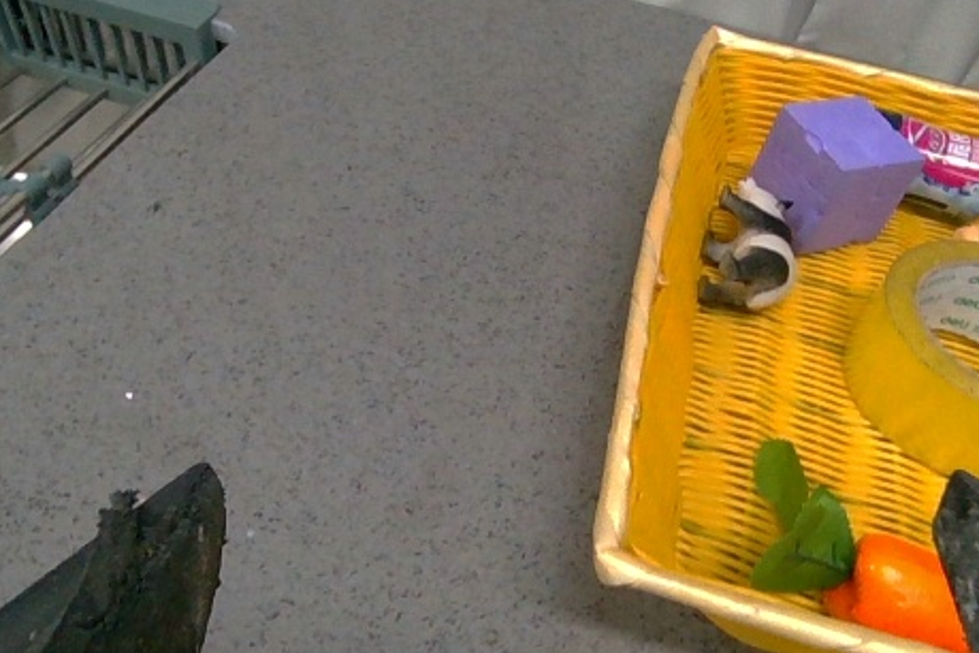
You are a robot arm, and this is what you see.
(1) Which of the image's two halves, left or right, should you print if you want the tape in the print?
Solution: right
(2) Assuming grippers parked at each side edge of the image and the closer one picks things up, will the right gripper pick up the tape?
Solution: yes
(3) Should the operator aim the camera further right or left to frame the yellow tray at pixel (711, 383) in the middle?
Solution: right
